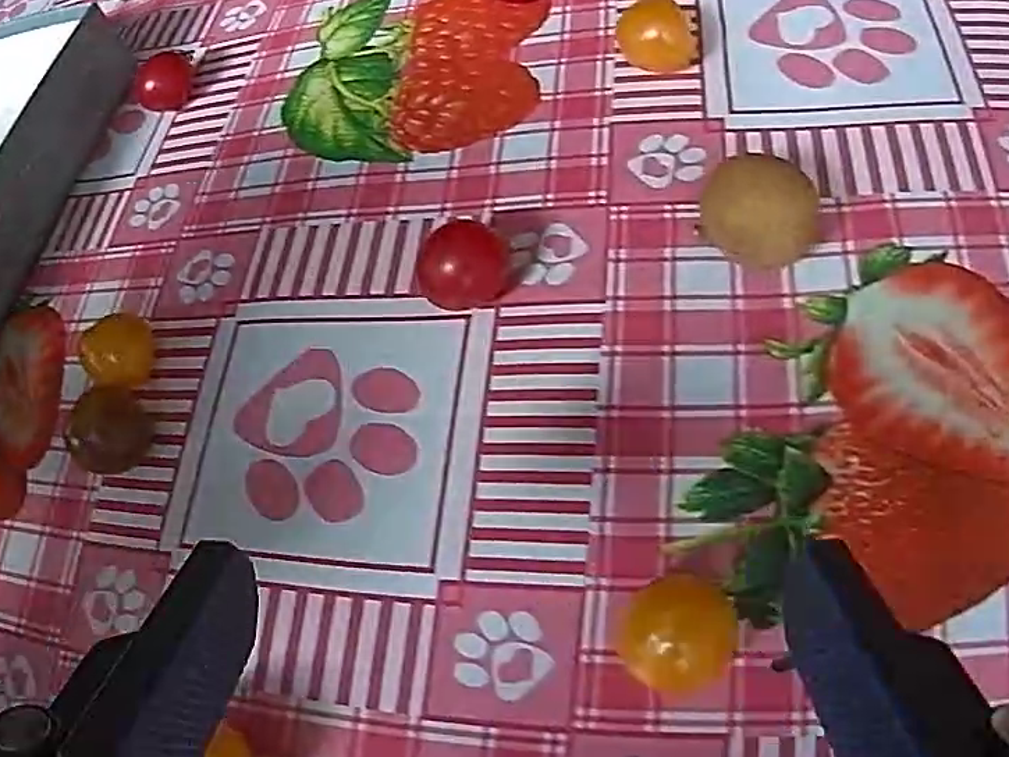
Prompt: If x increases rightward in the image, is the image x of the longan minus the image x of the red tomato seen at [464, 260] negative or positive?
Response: positive

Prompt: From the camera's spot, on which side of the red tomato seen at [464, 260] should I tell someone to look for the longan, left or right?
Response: right

